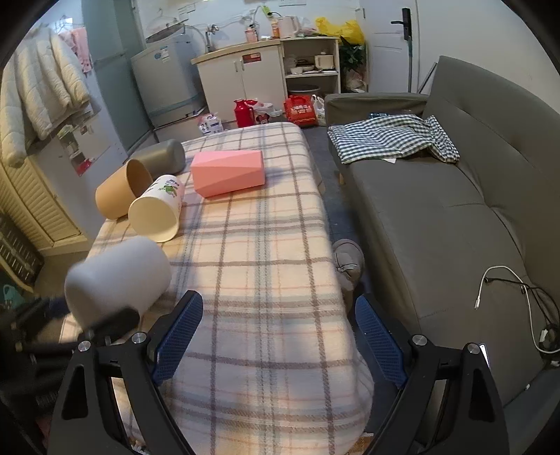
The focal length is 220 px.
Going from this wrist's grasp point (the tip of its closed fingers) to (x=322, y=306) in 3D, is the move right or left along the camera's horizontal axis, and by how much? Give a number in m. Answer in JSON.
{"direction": "right", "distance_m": 0.037}

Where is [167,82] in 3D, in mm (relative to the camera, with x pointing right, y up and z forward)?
(-963, 1308, 1311)

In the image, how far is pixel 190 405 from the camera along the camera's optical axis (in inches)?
5.24

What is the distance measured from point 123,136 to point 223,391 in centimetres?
191.9

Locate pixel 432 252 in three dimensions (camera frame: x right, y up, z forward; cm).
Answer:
(36.3, -4.1, 42.1)

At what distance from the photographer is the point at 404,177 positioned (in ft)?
1.975

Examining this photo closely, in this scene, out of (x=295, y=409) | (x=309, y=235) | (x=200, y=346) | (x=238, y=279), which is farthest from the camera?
(x=309, y=235)

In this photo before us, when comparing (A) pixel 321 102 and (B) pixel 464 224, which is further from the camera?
(A) pixel 321 102

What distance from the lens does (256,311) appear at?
190 mm

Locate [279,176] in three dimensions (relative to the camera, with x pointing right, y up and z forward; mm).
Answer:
(0, 89, 322)

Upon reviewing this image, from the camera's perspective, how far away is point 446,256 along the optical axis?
40.4 cm

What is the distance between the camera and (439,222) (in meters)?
0.468

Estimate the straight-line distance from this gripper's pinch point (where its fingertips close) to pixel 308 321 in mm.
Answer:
66

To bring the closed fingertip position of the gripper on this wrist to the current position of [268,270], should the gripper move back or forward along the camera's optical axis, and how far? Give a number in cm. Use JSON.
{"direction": "forward", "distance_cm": 8.9}

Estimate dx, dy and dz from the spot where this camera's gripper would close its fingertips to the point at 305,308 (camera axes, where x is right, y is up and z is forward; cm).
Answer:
(2.2, -3.0, 5.7)

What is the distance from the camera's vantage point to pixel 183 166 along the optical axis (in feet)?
1.268

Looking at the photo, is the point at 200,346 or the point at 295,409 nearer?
the point at 295,409

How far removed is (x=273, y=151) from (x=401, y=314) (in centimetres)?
43.3

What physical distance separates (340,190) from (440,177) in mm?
543

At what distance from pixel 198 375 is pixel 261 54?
197.6 cm

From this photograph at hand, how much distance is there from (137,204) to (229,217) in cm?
12.3

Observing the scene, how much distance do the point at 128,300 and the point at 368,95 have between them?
3.736 ft

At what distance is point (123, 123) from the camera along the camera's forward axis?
124.9cm

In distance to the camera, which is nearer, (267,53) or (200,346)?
(200,346)

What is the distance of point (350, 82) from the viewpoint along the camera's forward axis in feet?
5.463

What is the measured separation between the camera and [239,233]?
0.256 meters

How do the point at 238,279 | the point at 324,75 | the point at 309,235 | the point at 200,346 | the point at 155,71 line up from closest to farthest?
the point at 200,346, the point at 238,279, the point at 309,235, the point at 155,71, the point at 324,75
